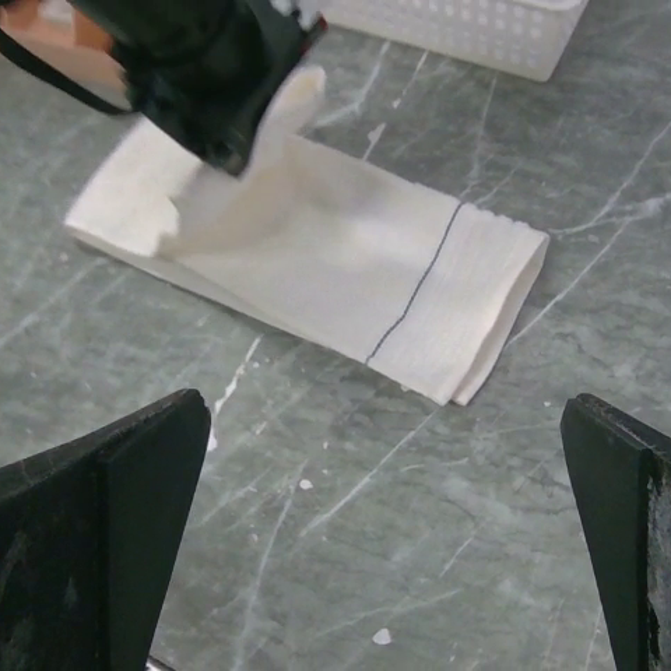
How far away along the pointing direction is the white basket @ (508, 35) from the gripper fingertips? I need it in cm.
~42.0 centimetres
can u tell if the white towel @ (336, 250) is left or right of gripper
left
Left of the end effector or right of it, where's the white basket?
right
What's the approach distance from the fingertips to the white towel? I need it in cm.
~27.4 centimetres
